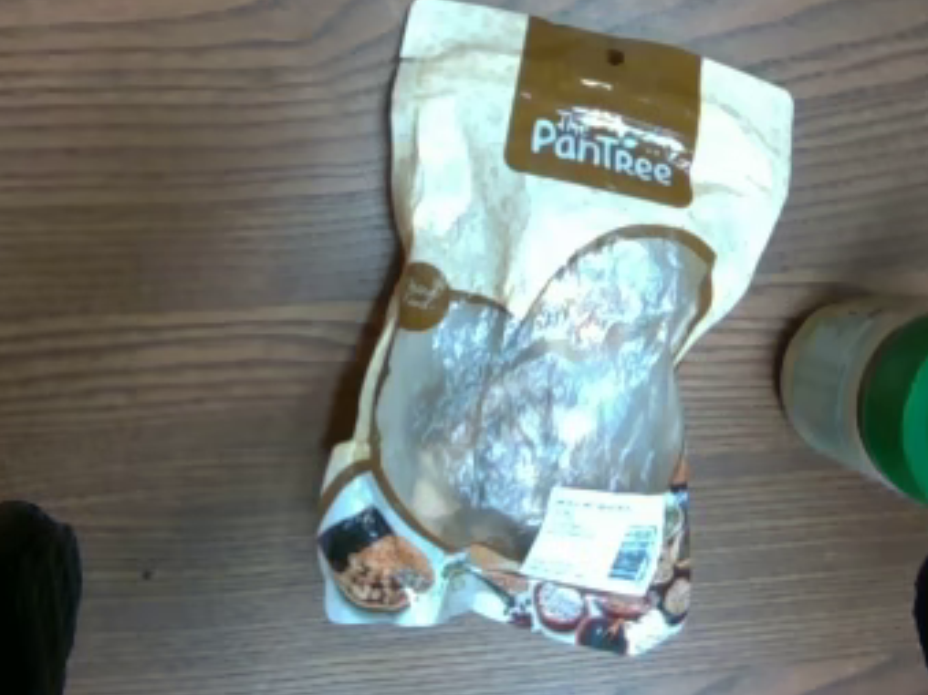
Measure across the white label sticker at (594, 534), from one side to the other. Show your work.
Actual span ≈ 3.4 cm
Edge pixels: (587, 586), (600, 494)
Span in the image = √((600 − 587)² + (586 − 494)²) = 93 px
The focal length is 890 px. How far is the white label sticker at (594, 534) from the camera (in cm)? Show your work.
Distance = focal length × actual span / span in the image = 890 × 3.4 / 93 = 32.5 cm
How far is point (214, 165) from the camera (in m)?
0.33
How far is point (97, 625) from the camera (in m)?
0.32
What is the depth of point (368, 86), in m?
0.33
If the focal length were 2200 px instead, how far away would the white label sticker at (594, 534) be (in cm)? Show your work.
Distance = focal length × actual span / span in the image = 2200 × 3.4 / 93 = 80.4 cm
